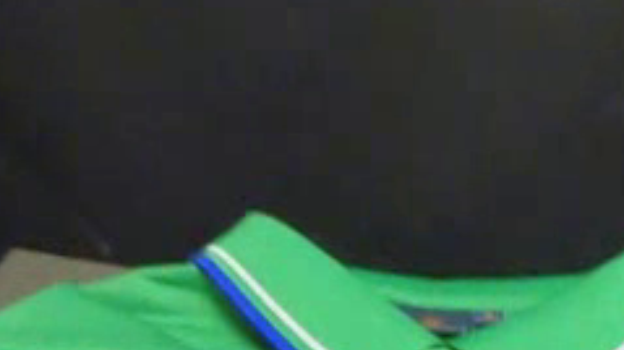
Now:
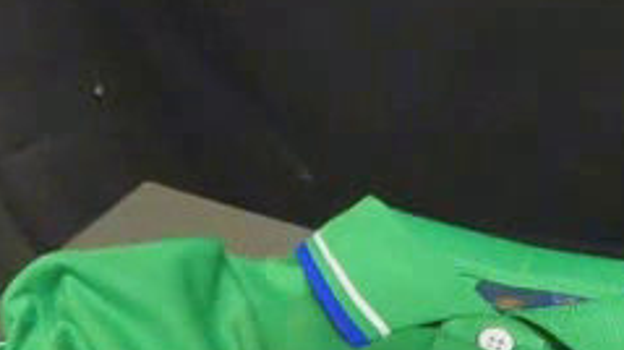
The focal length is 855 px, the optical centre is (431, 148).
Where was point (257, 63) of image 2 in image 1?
[42, 131]
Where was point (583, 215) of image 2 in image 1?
[388, 264]
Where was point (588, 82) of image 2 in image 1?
[389, 130]
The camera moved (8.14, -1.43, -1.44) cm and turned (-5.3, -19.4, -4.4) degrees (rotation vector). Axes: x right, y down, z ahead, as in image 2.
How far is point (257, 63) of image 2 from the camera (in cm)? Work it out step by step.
Same point in image 1: (42, 131)
Lens distortion: too large to triangulate
Estimated depth ~ 84.2 cm
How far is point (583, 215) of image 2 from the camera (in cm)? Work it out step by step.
Same point in image 1: (388, 264)
Lens distortion: too large to triangulate
Estimated depth ~ 80.4 cm
